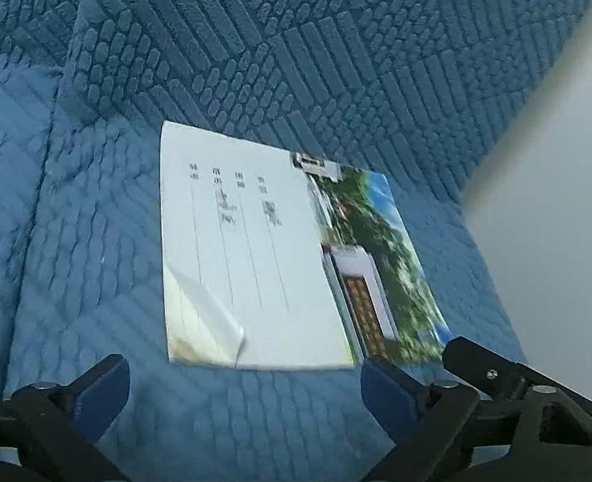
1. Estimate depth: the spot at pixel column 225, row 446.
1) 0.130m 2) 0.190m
2
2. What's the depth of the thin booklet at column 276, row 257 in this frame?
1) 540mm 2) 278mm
2
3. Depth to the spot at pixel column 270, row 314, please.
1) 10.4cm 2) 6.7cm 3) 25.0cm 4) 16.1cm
3
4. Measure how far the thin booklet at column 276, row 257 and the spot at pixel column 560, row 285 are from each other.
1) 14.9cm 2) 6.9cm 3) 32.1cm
3
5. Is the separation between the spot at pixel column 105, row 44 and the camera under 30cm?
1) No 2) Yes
2
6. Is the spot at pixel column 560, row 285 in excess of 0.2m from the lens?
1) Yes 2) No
1
